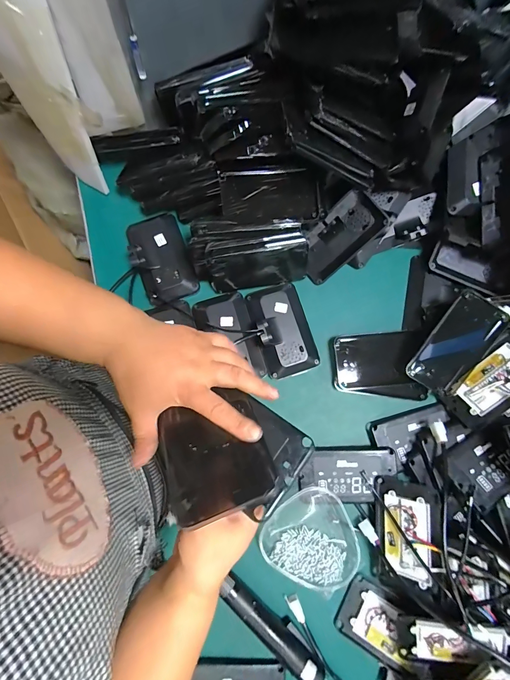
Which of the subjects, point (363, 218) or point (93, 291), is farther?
point (363, 218)

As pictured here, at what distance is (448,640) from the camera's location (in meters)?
0.429

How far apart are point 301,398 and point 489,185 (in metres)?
0.462

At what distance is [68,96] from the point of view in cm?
43.5

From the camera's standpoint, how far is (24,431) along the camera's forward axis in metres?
0.221

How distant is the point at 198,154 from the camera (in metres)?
0.511

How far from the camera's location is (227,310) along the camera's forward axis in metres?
0.537

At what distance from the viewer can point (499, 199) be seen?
1.674 ft

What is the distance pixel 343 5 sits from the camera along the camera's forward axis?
0.381 m

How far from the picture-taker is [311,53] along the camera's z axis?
0.416m

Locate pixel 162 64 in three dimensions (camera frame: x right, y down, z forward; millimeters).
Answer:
(-143, -425, 488)

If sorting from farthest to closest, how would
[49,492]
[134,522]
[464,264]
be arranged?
[464,264] > [134,522] > [49,492]

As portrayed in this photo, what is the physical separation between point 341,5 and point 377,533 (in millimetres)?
716

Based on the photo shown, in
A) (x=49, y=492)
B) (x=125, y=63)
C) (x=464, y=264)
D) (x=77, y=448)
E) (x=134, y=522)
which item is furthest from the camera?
(x=464, y=264)

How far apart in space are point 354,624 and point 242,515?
15.10 inches

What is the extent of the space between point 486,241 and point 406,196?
151 mm

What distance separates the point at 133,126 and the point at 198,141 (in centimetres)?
15.2

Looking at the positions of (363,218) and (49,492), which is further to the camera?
(363,218)

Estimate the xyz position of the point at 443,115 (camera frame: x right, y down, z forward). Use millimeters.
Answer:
(280, -335, 471)

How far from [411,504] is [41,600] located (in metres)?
0.462

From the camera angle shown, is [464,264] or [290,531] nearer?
[290,531]

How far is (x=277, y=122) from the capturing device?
18.41 inches

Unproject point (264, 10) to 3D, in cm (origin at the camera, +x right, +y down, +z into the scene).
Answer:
(1.4, -46.7, 44.8)
